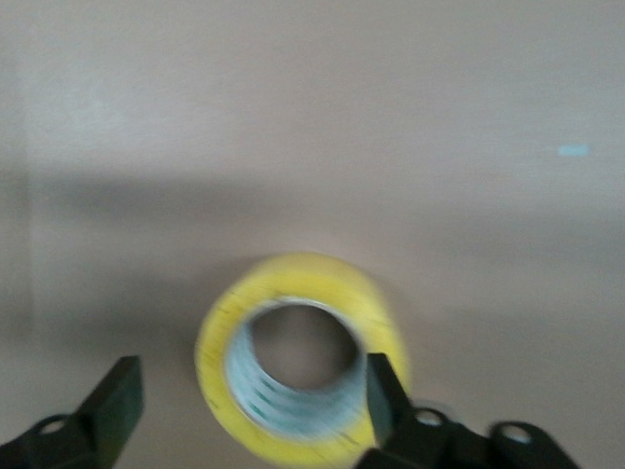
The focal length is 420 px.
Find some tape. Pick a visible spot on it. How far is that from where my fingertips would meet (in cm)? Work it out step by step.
Where the fingertips would meet: pixel (255, 363), depth ≈ 16.4 cm
Tape: pixel (291, 426), depth ≈ 22.7 cm
Forward = object depth − fingertip depth = 22.7 − 16.4 = 6.3 cm
Right of the fingertips ≈ 1.6 cm
Down from the fingertips ≈ 5.8 cm
Straight-line distance = √(forward² + right² + down²) = √(6.3² + 1.6² + 5.8²) = 8.7 cm
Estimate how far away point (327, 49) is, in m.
0.249
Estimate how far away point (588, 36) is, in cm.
22.6
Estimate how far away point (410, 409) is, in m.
0.114
